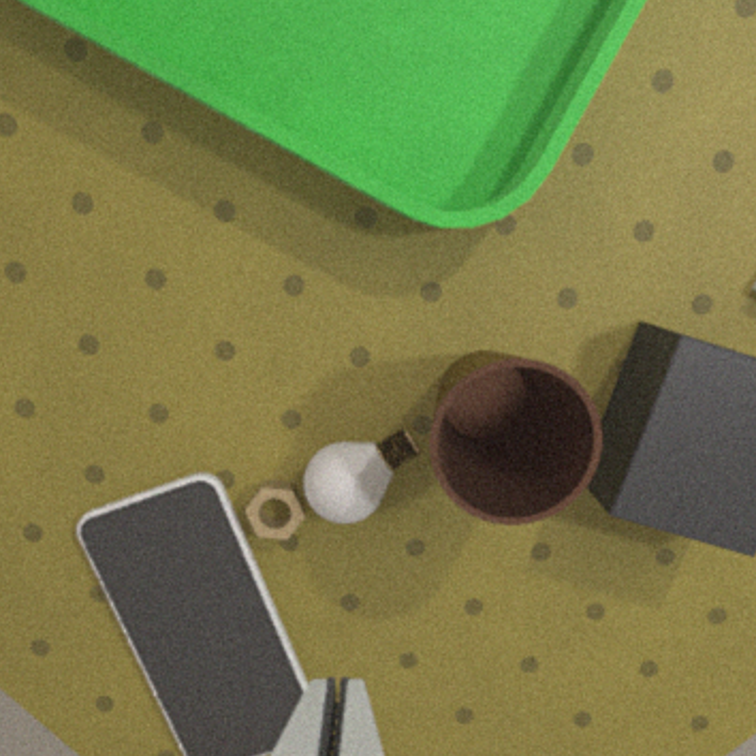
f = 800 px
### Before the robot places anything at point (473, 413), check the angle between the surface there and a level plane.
0°.

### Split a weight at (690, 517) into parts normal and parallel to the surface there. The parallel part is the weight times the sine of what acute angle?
0°.

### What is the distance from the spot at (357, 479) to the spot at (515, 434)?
0.081 m.

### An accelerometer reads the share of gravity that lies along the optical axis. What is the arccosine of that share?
11°.

